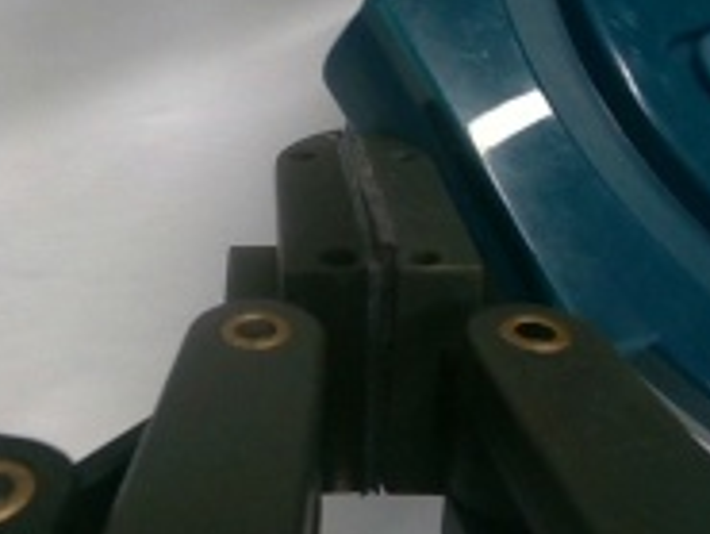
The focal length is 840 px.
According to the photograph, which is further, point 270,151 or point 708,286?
point 270,151

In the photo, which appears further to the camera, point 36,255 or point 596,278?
point 36,255

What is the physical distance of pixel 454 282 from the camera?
86 mm

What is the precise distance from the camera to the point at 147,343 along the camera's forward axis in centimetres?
14.1

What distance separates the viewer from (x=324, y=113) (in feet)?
0.561

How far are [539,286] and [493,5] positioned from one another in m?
0.040

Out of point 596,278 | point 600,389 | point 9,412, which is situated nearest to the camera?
point 600,389

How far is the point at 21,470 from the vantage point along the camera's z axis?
0.062 m

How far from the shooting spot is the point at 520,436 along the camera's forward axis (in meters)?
0.068

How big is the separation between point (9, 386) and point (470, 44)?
88 mm

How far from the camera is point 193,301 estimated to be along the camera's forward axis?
14.6 cm

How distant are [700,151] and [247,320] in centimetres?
6.9

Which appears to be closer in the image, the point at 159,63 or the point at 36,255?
the point at 36,255

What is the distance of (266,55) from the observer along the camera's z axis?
6.79 inches

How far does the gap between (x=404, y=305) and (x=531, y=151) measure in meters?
0.031

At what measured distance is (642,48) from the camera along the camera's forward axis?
0.390 ft

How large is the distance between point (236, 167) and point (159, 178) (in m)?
0.015

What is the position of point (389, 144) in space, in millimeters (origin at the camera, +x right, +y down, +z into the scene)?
(5, -17, 116)

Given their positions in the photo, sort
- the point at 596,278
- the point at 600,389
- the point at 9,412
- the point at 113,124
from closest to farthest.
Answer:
1. the point at 600,389
2. the point at 596,278
3. the point at 9,412
4. the point at 113,124

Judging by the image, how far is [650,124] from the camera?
4.45 inches

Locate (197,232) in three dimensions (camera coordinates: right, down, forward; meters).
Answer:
(-0.029, -0.006, 0.152)

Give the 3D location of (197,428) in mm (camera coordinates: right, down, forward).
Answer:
(-12, 13, 66)

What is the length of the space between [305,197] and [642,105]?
0.158 ft
